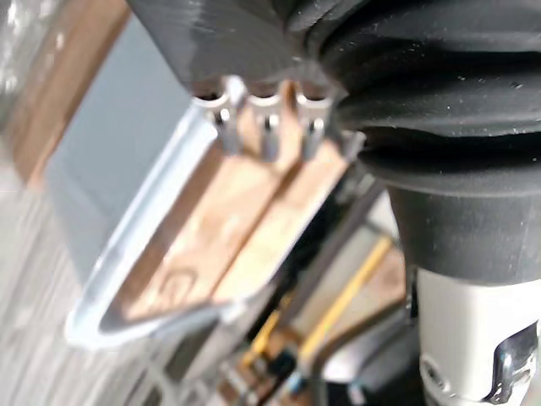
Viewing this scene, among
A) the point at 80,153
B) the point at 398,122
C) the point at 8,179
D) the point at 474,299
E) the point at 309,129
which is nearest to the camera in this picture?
the point at 398,122

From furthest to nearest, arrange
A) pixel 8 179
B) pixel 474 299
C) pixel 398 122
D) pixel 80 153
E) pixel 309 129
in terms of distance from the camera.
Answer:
pixel 8 179 > pixel 80 153 > pixel 309 129 > pixel 474 299 > pixel 398 122

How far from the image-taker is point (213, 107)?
121 millimetres

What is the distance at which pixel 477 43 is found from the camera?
51 mm

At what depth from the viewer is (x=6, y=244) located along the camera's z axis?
657 mm

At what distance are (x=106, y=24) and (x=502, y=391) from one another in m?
0.610

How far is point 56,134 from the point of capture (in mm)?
432

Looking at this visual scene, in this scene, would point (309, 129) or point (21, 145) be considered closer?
point (309, 129)

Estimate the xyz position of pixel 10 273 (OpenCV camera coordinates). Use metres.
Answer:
(-0.754, 0.172, 0.709)

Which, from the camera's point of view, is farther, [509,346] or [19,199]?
[19,199]

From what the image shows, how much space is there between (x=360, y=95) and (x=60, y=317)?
1.269m

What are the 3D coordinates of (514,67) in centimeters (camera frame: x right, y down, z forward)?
(4.6, -2.8, 5.0)

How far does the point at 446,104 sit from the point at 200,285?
43.9cm

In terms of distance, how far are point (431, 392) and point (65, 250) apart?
1.001 metres

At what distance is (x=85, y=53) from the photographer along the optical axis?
0.418 metres

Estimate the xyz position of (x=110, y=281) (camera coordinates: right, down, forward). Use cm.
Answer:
(-19.1, 7.8, 29.0)

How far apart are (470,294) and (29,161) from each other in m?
0.633

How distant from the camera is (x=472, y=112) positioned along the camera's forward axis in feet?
0.173

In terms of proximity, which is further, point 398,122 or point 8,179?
point 8,179

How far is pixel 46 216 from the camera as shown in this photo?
695 millimetres

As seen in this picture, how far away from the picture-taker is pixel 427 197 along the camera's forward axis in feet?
0.245

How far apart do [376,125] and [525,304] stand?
7.6cm

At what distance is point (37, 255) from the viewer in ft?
2.430
